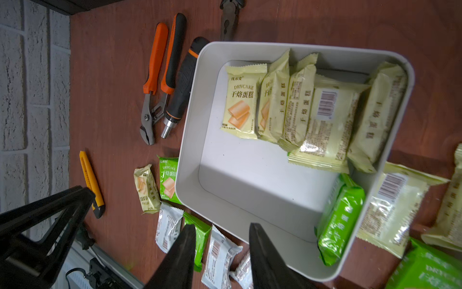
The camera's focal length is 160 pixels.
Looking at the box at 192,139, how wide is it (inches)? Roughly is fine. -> 8 in.
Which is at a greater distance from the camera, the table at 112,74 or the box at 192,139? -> The table.
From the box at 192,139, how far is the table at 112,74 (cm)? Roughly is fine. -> 28 cm.
